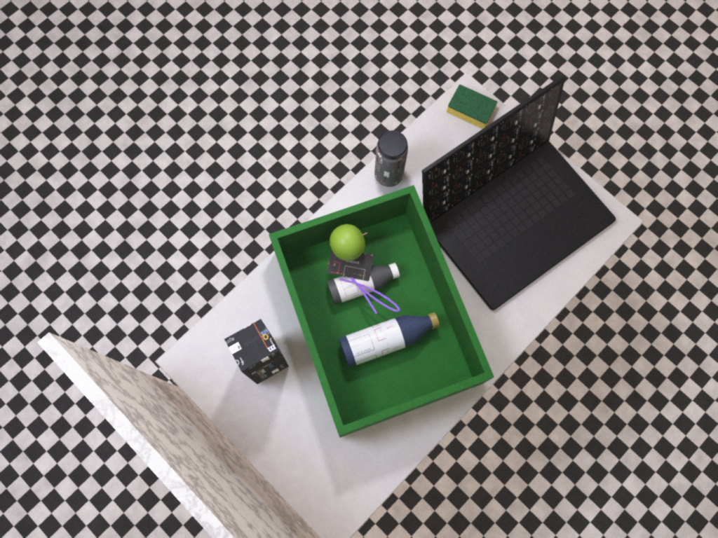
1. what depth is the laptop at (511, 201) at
1.44 metres
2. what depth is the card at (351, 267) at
1.35 metres
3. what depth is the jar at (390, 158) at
1.32 metres
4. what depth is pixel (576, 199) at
1.44 metres
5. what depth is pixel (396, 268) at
1.36 metres
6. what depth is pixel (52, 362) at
2.03 metres
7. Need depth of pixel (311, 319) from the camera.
1.38 metres
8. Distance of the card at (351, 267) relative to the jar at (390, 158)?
0.23 metres
